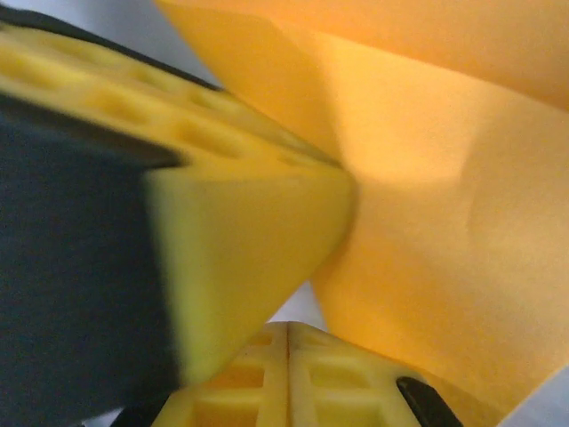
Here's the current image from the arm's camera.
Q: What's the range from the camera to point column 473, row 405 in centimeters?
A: 6.8 centimetres
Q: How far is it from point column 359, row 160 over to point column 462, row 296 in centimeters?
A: 3.0 centimetres
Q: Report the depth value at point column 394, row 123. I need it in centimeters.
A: 5.7 centimetres
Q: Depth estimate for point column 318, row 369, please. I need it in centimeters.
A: 7.1 centimetres
